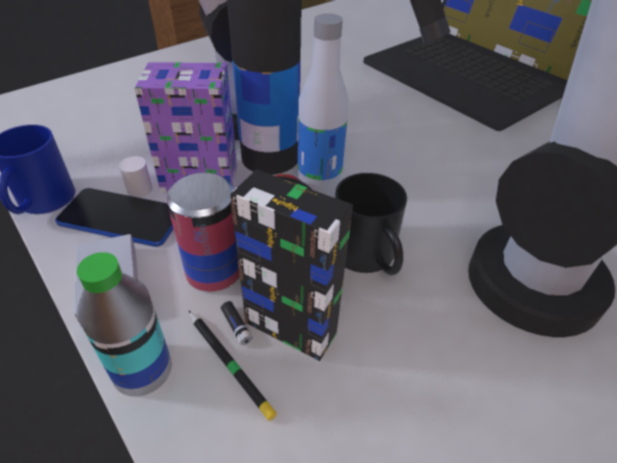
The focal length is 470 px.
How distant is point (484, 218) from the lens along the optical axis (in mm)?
619

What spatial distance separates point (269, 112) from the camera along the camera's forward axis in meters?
0.603

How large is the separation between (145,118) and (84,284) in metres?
0.281

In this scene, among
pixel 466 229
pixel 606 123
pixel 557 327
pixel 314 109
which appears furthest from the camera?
pixel 466 229

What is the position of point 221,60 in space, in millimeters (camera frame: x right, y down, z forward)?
(-127, -248, 672)

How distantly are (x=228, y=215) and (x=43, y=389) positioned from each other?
1.170 m

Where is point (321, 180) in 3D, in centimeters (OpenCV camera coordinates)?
(1.7, -6.5, 60.5)

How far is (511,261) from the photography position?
0.503 meters

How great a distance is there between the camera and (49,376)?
1.322 meters

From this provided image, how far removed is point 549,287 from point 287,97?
0.373 m

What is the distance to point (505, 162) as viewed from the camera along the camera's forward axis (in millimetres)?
709

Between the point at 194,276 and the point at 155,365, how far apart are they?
0.112m

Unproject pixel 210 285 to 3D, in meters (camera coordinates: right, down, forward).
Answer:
(-0.107, 0.058, 0.505)

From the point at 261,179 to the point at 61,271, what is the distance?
30.8cm

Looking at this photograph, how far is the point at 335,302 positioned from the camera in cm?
43.0

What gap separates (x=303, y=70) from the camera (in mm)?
913

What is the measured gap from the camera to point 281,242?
0.373 meters

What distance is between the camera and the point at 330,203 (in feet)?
1.182

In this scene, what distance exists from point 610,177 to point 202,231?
0.348m

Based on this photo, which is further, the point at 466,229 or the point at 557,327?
the point at 466,229

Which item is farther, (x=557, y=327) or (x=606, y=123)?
(x=557, y=327)

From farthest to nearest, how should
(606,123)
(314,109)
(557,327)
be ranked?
(314,109), (557,327), (606,123)
